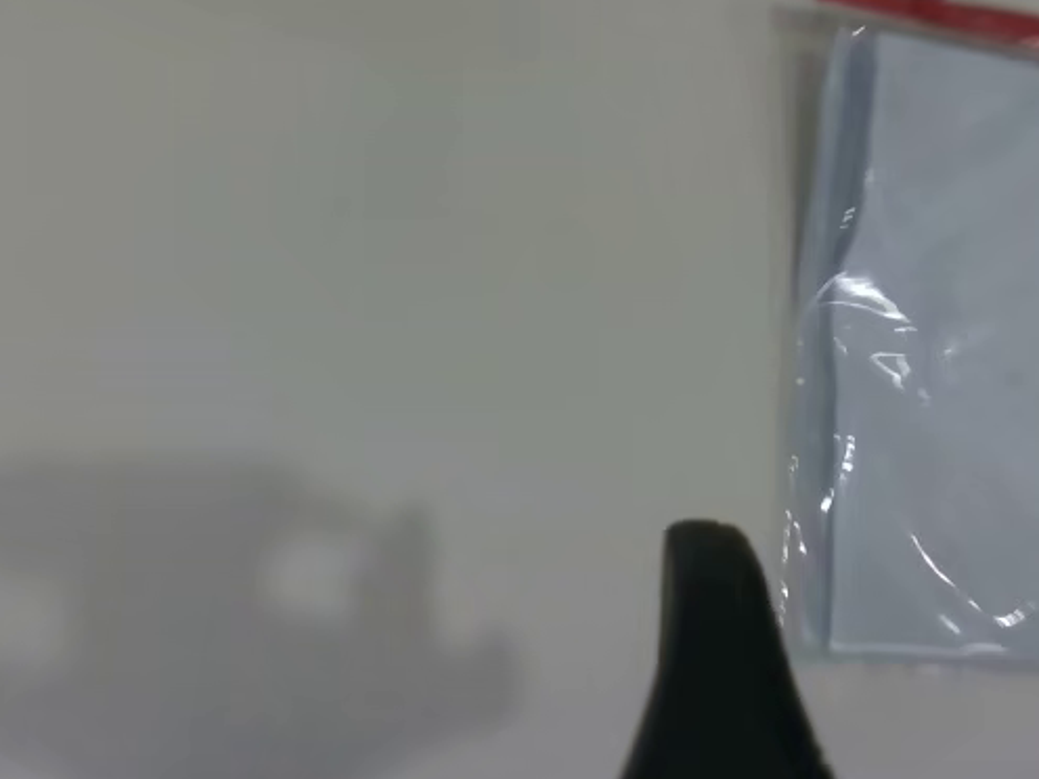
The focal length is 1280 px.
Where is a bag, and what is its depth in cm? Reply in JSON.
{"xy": [1002, 338], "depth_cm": 47.3}
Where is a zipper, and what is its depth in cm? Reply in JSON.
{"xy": [1002, 28], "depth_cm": 49.3}
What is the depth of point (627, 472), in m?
0.435
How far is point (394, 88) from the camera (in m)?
0.444
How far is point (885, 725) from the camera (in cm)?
43.7
